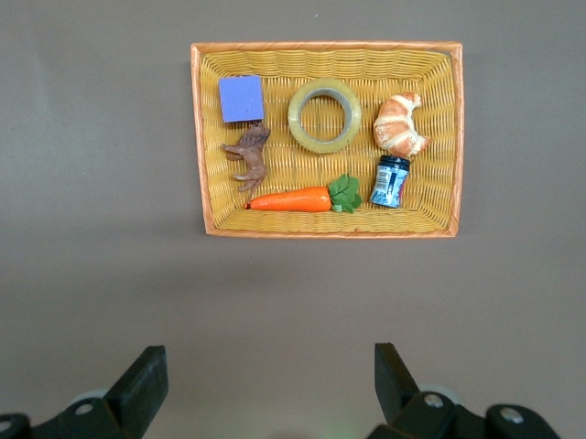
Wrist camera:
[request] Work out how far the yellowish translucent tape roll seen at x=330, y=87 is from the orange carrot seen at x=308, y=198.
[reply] Looks like 17.3 centimeters.
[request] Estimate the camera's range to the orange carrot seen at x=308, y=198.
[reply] It's about 57.3 centimeters away.
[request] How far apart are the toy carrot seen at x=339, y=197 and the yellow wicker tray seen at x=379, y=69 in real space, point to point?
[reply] I get 20.7 centimeters.
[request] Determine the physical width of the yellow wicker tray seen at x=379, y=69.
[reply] 39.6 centimeters
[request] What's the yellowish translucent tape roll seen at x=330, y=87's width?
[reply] I'd put it at 11.0 centimeters.
